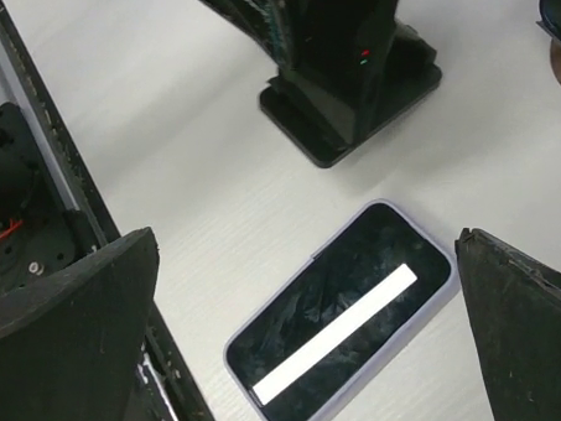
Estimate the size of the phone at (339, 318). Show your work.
Real span ≈ 15.0 cm
Edge pixels: (253, 405), (424, 234)
Span in the image = √((424 - 253)² + (405 - 234)²) = 242 px
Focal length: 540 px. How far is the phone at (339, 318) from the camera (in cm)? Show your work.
Distance from the camera = focal length × real span / span in the image = 540 × 15.0 / 242 = 33.5 cm
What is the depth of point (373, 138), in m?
0.376
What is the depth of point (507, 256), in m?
0.117
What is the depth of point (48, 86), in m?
0.510
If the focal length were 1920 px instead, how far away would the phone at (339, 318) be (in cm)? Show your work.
Distance from the camera = focal length × real span / span in the image = 1920 × 15.0 / 242 = 119.0 cm
